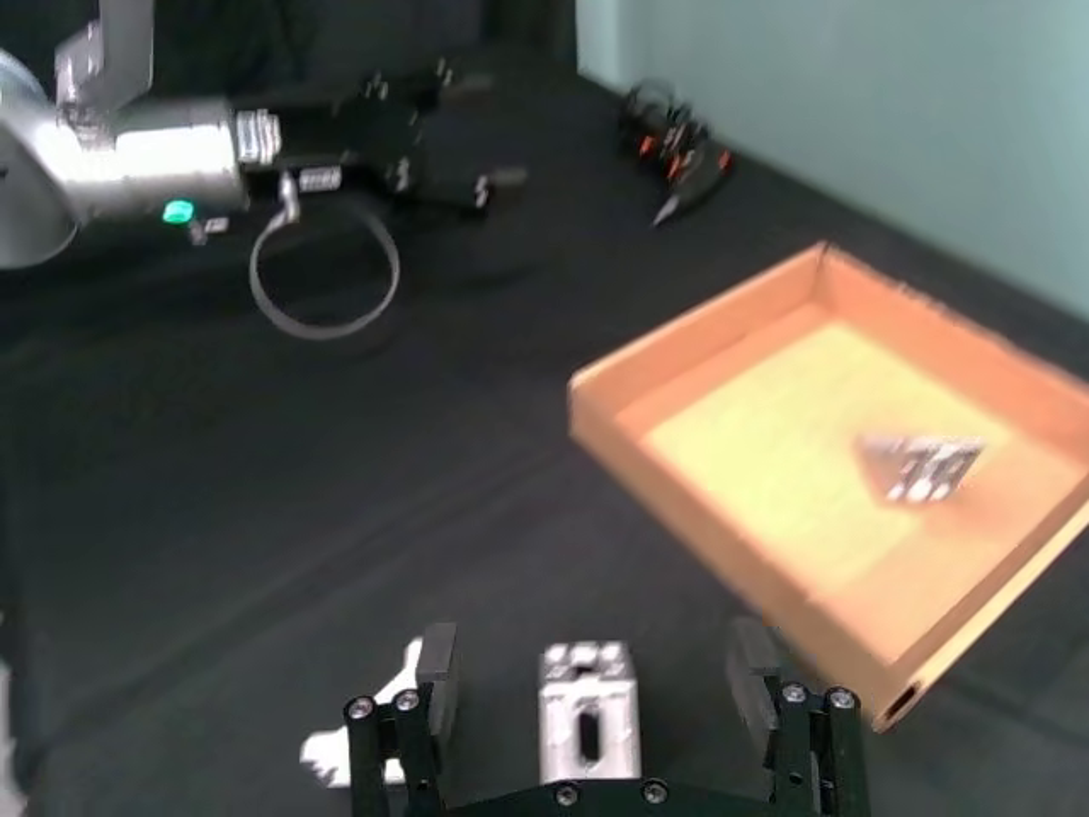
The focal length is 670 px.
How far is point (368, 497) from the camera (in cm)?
34.1
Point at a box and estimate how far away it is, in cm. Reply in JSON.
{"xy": [727, 417], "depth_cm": 37.2}
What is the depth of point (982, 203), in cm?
70.6
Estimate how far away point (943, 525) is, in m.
0.322
